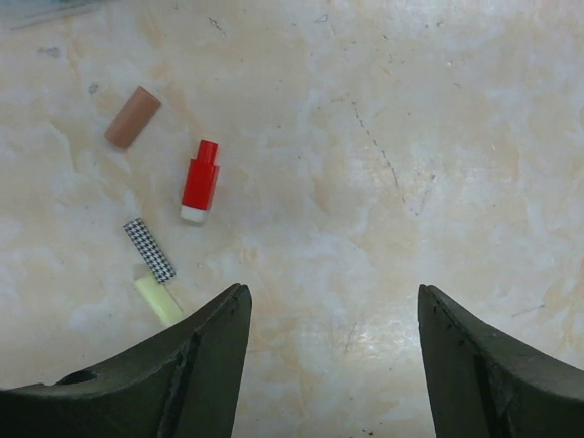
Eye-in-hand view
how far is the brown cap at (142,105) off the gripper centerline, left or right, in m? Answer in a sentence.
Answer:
Centering the tool tip on the brown cap at (142,105) calls for a sideways translation of 0.093 metres left.
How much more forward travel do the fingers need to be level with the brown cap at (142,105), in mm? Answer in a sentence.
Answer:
Depth-wise, along the approach, the brown cap at (142,105) lies in front of the fingers by 105 millimetres.
